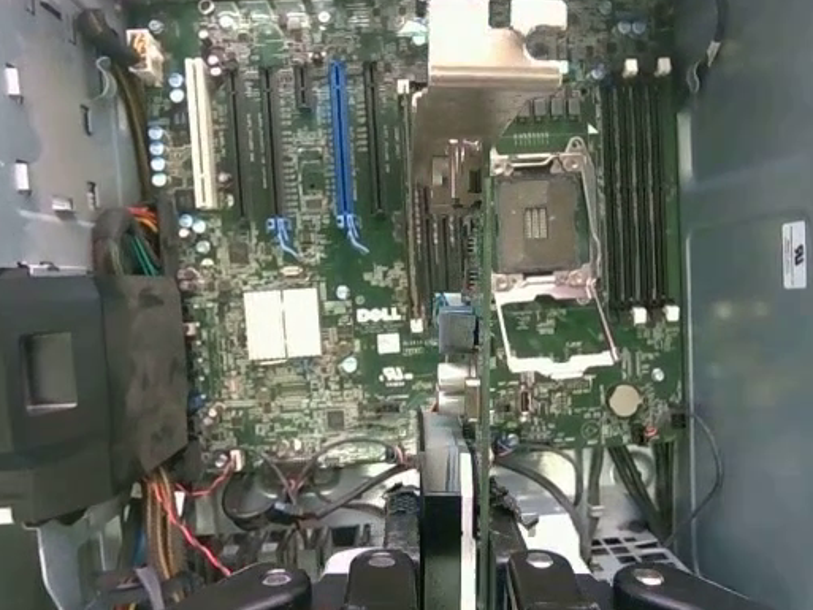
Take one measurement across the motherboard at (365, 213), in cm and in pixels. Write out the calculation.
Physical size ≈ 30.5 cm
Opposite edges: (177, 227), (675, 191)
Size in the image = √((675 - 177)² + (227 - 191)²) = 499 px
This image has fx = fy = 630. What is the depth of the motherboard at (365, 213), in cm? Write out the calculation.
Depth = focal length × physical size / size in the image = 630 × 30.5 / 499 = 38.5 cm
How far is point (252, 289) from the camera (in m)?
0.38
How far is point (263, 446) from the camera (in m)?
0.39
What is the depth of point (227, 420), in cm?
38.6
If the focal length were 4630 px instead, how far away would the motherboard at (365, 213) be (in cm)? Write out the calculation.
Depth = focal length × physical size / size in the image = 4630 × 30.5 / 499 = 283.0 cm
